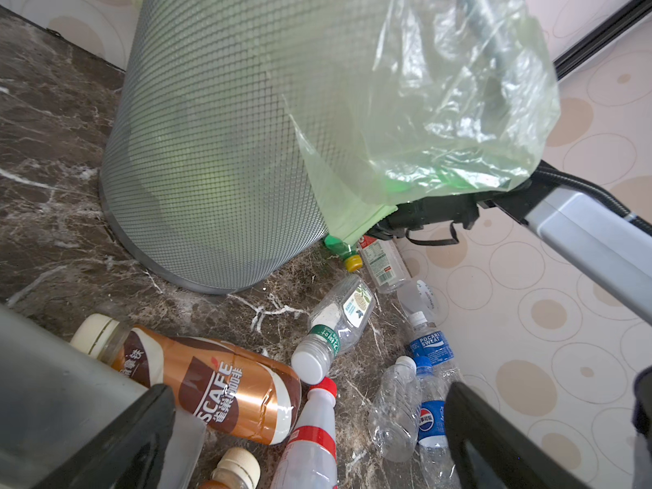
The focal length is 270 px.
Where does the blue-capped bottle seen at (439, 472) sit laterally compared with the fingertips in millimeters? Format: JSON Count right as positive. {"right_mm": 175}
To center the gripper's aim on the white red-capped bottle seen at (308, 461), which vertical direction in the camera picture? Format: JSON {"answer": "down"}
How far do I shift left or right to line up with the white red-capped bottle seen at (308, 461) in millimeters? Format: JSON Positive means right. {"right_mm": 3}
What is the remaining forward travel for the fingers to reach the white red-capped bottle seen at (308, 461) in millimeters? Format: JSON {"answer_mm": 64}
